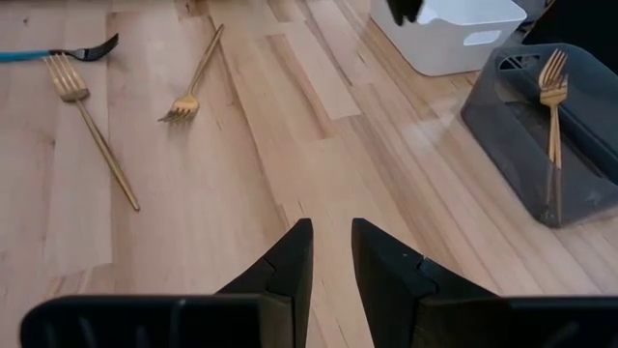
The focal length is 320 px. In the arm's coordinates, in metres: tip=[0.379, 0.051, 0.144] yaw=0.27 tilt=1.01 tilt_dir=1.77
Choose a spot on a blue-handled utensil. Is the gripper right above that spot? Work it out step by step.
Blue-handled utensil: pixel (87, 54)
Going straight down, the gripper lands at: (300, 325)
Offset right in the picture ≈ -0.257 m
Offset up in the picture ≈ 0.284 m
Picture right, in the arm's axes = (cos(yaw), sin(yaw)) = (cos(0.27), sin(0.27)) = (0.964, 0.267)
Picture up, in the arm's axes = (-sin(yaw), cos(yaw)) = (-0.267, 0.964)
Move = offset right × picture right + offset up × picture up = -0.257 × (0.964, 0.267) + 0.284 × (-0.267, 0.964) = (-0.324, 0.205) m
New position = tip + move = (0.379, 0.051) + (-0.324, 0.205) = (0.055, 0.256) m
Length of the move = √((-0.324)² + 0.205²) = 0.383 m
Lined up (within 0.02 m)? 0.383 ≥ 0.02, so no
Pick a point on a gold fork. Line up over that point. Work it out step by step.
Gold fork: pixel (552, 80)
Going straight down, the gripper lands at: (300, 325)
Offset right in the picture ≈ 0.293 m
Offset up in the picture ≈ 0.260 m
Picture right, in the arm's axes = (cos(yaw), sin(yaw)) = (cos(0.27), sin(0.27)) = (0.964, 0.267)
Picture up, in the arm's axes = (-sin(yaw), cos(yaw)) = (-0.267, 0.964)
Move = offset right × picture right + offset up × picture up = 0.293 × (0.964, 0.267) + 0.260 × (-0.267, 0.964) = (0.213, 0.329) m
New position = tip + move = (0.379, 0.051) + (0.213, 0.329) = (0.592, 0.380) m
Length of the move = √(0.213² + 0.329²) = 0.392 m
Lined up before the move (within 0.02 m)? 0.392 ≥ 0.02, so no
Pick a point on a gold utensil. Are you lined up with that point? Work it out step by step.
Gold utensil: pixel (70, 85)
Going straight down, the gripper lands at: (300, 325)
Offset right in the picture ≈ -0.251 m
Offset up in the picture ≈ 0.226 m
Picture right, in the arm's axes = (cos(yaw), sin(yaw)) = (cos(0.27), sin(0.27)) = (0.964, 0.267)
Picture up, in the arm's axes = (-sin(yaw), cos(yaw)) = (-0.267, 0.964)
Move = offset right × picture right + offset up × picture up = -0.251 × (0.964, 0.267) + 0.226 × (-0.267, 0.964) = (-0.302, 0.151) m
New position = tip + move = (0.379, 0.051) + (-0.302, 0.151) = (0.077, 0.202) m
Length of the move = √((-0.302)² + 0.151²) = 0.338 m
Lined up (within 0.02 m)? 0.338 ≥ 0.02, so no
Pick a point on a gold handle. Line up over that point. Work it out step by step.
Gold handle: pixel (114, 167)
Going straight down, the gripper lands at: (300, 325)
Offset right in the picture ≈ -0.173 m
Offset up in the picture ≈ 0.127 m
Picture right, in the arm's axes = (cos(yaw), sin(yaw)) = (cos(0.27), sin(0.27)) = (0.964, 0.267)
Picture up, in the arm's axes = (-sin(yaw), cos(yaw)) = (-0.267, 0.964)
Move = offset right × picture right + offset up × picture up = -0.173 × (0.964, 0.267) + 0.127 × (-0.267, 0.964) = (-0.201, 0.076) m
New position = tip + move = (0.379, 0.051) + (-0.201, 0.076) = (0.178, 0.127) m
Length of the move = √((-0.201)² + 0.076²) = 0.215 m
Lined up before the move (within 0.02 m)? 0.215 ≥ 0.02, so no
